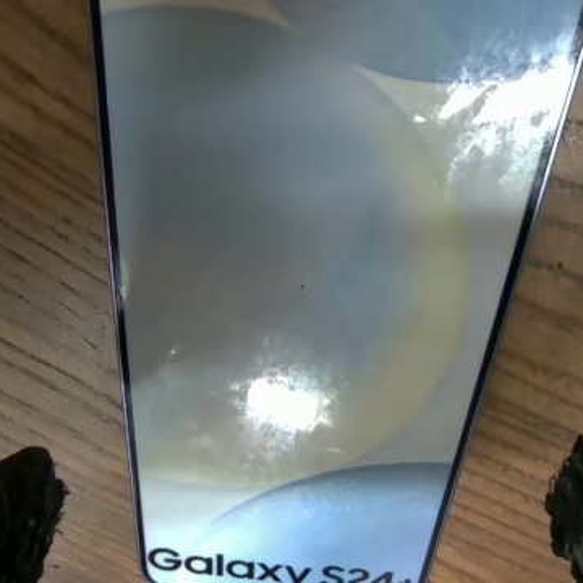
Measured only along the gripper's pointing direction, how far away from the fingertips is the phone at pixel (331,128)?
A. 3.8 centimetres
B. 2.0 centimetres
B. 2.0 centimetres
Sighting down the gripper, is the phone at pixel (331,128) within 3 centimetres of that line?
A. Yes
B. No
B. No
